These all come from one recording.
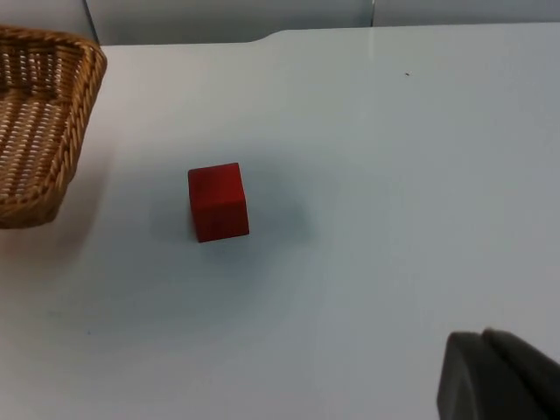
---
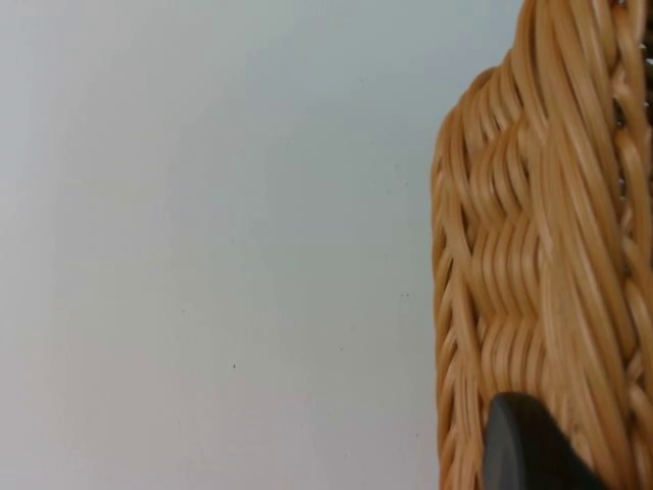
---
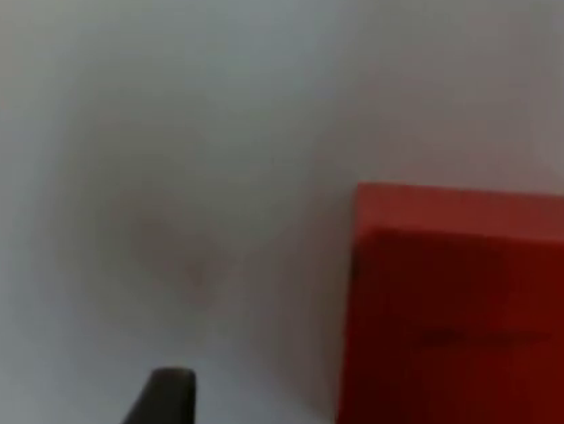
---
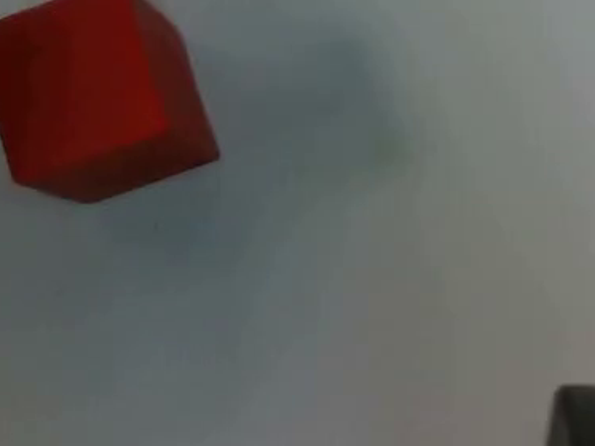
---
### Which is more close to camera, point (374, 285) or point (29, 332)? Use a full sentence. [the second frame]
Between point (29, 332) and point (374, 285), the nearer to the camera turns out to be point (29, 332).

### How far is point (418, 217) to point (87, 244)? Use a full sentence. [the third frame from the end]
The 3D distance between point (418, 217) and point (87, 244) comes to 5.8 inches.

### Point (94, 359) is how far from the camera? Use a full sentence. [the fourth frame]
The depth of point (94, 359) is 12.9 inches.

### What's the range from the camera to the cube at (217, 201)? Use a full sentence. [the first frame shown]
Seen from the camera, the cube at (217, 201) lies at a depth of 18.2 inches.

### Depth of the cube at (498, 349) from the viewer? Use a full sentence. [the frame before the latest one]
From the lens, the cube at (498, 349) is about 4.2 inches away.

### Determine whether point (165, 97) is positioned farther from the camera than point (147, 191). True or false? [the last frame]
false

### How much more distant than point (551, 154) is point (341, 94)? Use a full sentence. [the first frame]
Compared with point (551, 154), point (341, 94) is farther from the lens by 3.4 inches.

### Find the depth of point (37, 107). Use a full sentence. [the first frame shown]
Point (37, 107) is at a depth of 21.7 inches.

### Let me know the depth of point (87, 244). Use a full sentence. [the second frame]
Along the camera's viewing axis, point (87, 244) is 9.5 inches out.

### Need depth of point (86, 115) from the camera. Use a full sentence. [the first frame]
Along the camera's viewing axis, point (86, 115) is 18.0 inches out.

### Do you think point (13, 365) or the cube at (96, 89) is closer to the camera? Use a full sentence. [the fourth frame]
Comparing how far point (13, 365) and the cube at (96, 89) are from the camera, the nearer is the cube at (96, 89).

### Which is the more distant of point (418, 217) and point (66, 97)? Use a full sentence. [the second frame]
Of point (418, 217) and point (66, 97), the more remote from the camera is point (418, 217).

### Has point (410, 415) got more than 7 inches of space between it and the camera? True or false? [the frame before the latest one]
false

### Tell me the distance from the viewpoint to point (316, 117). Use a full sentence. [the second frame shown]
The scene depth at point (316, 117) is 11.5 inches.

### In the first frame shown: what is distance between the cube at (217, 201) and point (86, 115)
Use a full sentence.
In the real scene, the cube at (217, 201) and point (86, 115) are separated by 5.2 inches, point to point.

